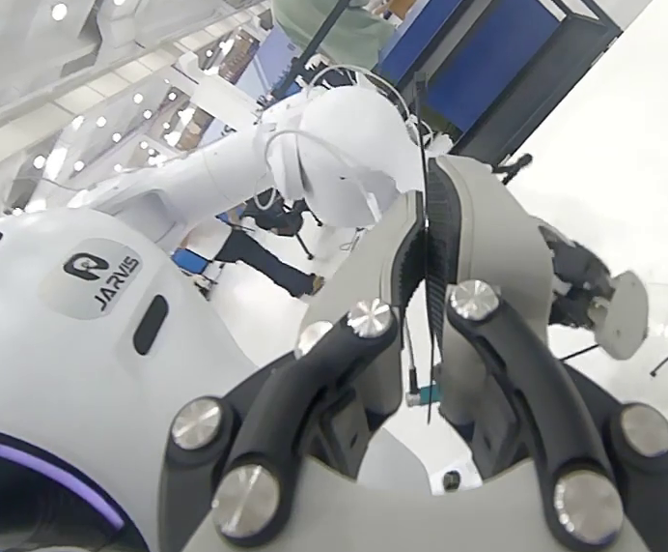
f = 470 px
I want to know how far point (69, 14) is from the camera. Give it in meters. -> 4.70
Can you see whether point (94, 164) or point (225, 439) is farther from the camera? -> point (94, 164)
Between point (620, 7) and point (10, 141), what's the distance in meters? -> 5.34
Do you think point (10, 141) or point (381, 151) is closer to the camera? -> point (381, 151)
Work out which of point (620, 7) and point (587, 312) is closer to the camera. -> point (587, 312)
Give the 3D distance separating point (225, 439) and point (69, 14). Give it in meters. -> 5.99
